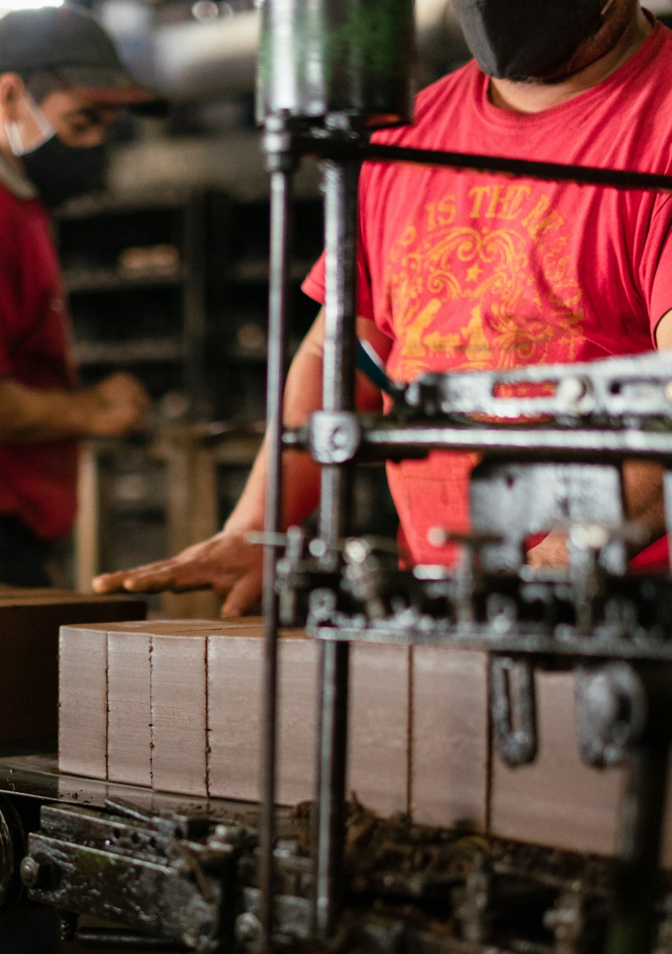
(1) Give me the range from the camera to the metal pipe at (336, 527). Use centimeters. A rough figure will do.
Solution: 187 cm
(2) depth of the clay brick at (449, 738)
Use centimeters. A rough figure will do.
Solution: 210 cm
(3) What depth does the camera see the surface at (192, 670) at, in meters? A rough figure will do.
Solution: 2.34 m
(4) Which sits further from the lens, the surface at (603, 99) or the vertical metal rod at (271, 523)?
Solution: the surface at (603, 99)
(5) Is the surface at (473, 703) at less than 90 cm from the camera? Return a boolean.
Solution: false
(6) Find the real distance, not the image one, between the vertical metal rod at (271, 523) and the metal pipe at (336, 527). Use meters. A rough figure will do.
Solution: 0.07 m
